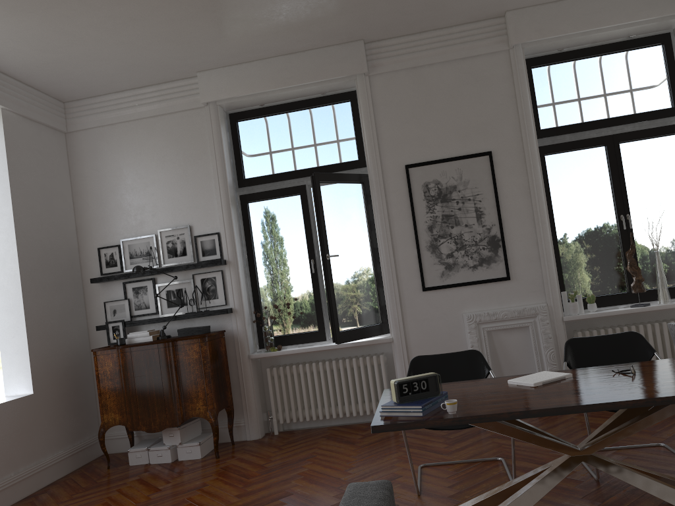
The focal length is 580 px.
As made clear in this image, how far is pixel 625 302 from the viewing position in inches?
235

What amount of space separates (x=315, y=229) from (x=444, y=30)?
2.47 meters

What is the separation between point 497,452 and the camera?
472 cm

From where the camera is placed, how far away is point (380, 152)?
6.12 m

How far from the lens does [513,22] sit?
19.0ft

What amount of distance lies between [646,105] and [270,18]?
12.8ft

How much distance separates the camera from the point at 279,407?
250 inches

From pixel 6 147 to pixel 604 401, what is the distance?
5.61m

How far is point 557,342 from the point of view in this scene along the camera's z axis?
19.0 feet

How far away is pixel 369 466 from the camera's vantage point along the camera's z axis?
4.80 m

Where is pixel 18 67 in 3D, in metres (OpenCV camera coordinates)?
(-3.07, -1.90, 5.61)

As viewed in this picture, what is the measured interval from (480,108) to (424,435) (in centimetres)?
331

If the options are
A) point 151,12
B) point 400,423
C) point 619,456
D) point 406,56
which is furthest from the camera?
point 406,56

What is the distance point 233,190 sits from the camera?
657cm

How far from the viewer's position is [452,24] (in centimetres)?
597

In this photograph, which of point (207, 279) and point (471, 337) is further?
point (207, 279)

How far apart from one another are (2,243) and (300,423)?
140 inches

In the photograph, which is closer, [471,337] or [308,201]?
[471,337]

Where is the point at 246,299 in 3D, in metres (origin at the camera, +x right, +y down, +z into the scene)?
(-1.00, 0.37, 6.44)

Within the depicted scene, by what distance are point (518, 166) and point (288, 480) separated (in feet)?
12.2

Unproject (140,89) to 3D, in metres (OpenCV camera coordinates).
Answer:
(-2.18, -1.95, 6.48)

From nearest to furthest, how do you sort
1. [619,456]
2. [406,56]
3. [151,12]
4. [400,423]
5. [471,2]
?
[400,423], [619,456], [151,12], [471,2], [406,56]

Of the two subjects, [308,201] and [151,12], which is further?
[308,201]
